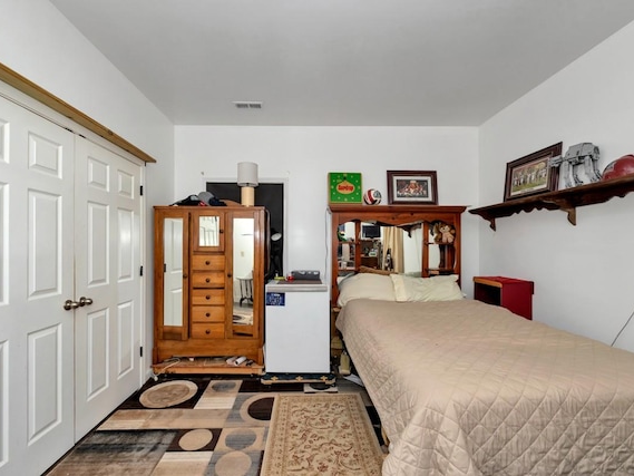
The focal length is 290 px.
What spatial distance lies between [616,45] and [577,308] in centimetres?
179

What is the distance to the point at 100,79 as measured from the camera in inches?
83.5

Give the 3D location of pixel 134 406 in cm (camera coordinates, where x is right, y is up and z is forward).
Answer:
(-142, -131, 233)

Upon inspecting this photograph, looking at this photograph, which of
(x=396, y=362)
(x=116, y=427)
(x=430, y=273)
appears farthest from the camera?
(x=430, y=273)

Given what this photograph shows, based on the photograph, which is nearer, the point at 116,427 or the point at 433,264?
the point at 116,427

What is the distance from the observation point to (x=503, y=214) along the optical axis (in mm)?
2921

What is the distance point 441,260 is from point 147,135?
10.7 ft

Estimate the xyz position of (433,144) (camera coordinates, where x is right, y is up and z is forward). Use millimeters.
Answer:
(1369, 1090, 3375)

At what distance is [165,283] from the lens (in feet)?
9.23

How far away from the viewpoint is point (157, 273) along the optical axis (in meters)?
2.79

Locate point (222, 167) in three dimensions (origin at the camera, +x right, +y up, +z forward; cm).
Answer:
(-107, 80, 335)

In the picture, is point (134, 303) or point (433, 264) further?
point (433, 264)

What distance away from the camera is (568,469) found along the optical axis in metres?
1.11

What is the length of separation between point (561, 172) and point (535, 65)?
84 cm

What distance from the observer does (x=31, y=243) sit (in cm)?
160

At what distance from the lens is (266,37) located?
1920 mm

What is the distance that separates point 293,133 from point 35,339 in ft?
9.04

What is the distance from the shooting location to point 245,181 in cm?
298

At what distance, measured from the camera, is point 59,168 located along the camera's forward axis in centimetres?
177

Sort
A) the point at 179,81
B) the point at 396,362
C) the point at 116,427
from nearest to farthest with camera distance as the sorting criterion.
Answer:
the point at 396,362
the point at 116,427
the point at 179,81

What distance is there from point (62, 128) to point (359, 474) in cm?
263

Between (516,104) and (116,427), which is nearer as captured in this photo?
(116,427)

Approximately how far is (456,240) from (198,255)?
2.68m
